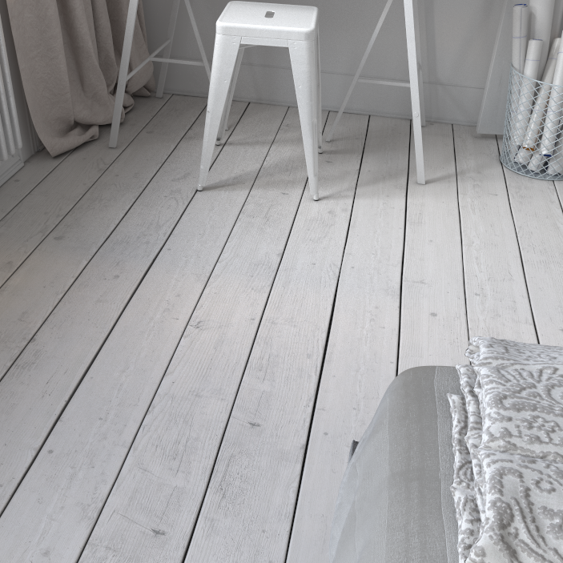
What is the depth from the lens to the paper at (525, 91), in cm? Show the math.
Opposite edges: (535, 39), (513, 157)
Real size parallel to the image plane ≈ 42.9 cm
Size in the image = √((535 − 513)² + (157 − 39)²) = 120 px
Focal length ≈ 710 px
Depth = focal length × real size ÷ size in the image = 710 × 42.9 ÷ 120 = 253.8 cm
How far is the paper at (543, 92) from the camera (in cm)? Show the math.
Opposite edges: (559, 38), (527, 151)
Real size parallel to the image plane ≈ 41.8 cm
Size in the image = √((559 − 527)² + (151 − 38)²) = 117 px
Depth = focal length × real size ÷ size in the image = 710 × 41.8 ÷ 117 = 253.7 cm
